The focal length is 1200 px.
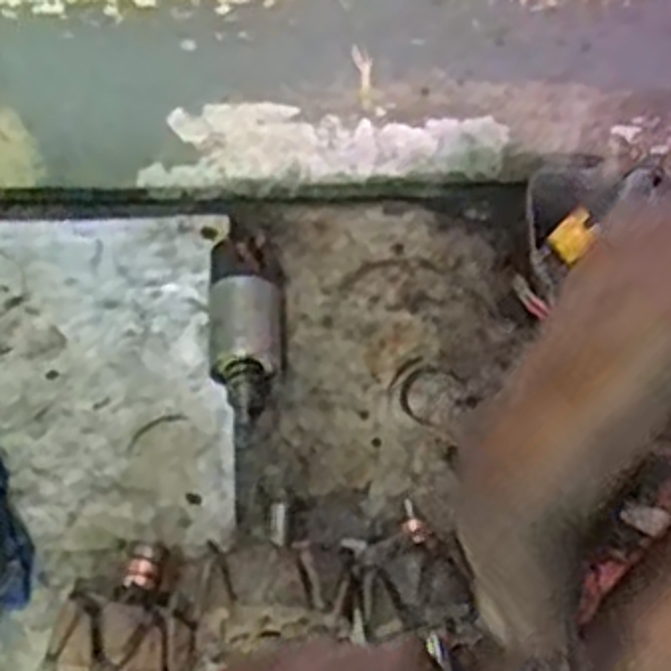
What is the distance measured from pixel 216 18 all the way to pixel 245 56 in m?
0.049

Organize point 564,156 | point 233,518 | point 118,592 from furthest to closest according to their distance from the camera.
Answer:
point 564,156, point 233,518, point 118,592

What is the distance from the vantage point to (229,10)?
90.9 cm

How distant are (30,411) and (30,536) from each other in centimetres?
10.4

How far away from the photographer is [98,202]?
106.6 centimetres

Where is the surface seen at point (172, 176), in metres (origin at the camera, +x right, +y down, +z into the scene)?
(-0.142, -0.139, 1.062)

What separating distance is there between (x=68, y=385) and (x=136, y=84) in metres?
0.247

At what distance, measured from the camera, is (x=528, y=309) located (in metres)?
0.954

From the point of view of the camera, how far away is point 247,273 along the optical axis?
954 millimetres

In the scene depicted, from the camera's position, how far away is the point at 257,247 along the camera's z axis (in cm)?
97.6

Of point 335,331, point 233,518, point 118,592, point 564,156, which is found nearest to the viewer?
point 118,592

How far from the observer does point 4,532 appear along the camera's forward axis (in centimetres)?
88.2

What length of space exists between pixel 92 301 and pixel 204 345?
3.98 inches

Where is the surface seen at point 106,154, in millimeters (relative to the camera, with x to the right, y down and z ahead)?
(-196, -155, 1048)

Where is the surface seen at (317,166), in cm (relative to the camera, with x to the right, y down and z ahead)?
(-1.5, -14.9, 106.5)

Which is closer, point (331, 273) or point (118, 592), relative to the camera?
point (118, 592)

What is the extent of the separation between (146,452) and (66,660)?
209 millimetres

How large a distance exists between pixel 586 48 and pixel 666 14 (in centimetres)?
7.2

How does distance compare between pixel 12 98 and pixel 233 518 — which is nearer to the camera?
pixel 233 518

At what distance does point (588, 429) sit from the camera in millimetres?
149

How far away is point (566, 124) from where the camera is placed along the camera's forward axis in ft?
3.425

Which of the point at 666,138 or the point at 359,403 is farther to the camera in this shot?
the point at 666,138

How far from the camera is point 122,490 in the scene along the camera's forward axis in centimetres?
90.2
